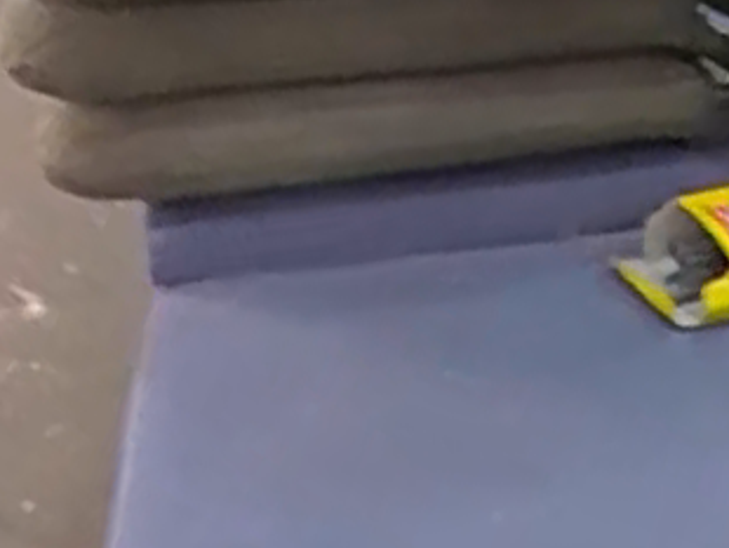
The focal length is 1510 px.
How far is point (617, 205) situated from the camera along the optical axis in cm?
85.4

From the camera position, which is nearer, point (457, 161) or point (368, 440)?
point (368, 440)

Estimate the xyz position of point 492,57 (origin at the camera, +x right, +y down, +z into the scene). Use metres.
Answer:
(0.073, -0.124, 0.856)

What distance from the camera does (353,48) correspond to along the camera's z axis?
86.1 cm

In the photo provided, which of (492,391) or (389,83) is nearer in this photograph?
(492,391)

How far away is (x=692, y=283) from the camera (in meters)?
0.773

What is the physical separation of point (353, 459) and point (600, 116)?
0.280 meters

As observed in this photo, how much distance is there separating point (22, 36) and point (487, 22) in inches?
10.66

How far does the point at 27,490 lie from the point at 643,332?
144.9cm

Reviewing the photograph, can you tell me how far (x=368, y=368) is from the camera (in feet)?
2.514

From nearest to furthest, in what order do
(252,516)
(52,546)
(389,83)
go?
(252,516) < (389,83) < (52,546)

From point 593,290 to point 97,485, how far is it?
144.0 centimetres

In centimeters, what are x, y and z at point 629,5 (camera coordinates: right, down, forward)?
(15.4, -15.6, 86.1)

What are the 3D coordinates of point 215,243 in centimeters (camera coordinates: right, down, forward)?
(-8.5, -1.8, 86.8)

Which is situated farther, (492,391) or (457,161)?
(457,161)

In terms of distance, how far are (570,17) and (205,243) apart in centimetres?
24.5

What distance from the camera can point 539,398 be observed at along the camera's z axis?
0.738 meters

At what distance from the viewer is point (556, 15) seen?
2.793ft

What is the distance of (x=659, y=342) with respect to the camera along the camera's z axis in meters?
0.760

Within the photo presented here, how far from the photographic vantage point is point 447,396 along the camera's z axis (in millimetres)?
741

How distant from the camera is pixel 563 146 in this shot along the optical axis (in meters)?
0.878

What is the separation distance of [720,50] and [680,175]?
0.281ft

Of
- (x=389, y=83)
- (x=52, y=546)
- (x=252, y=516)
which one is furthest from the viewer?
(x=52, y=546)
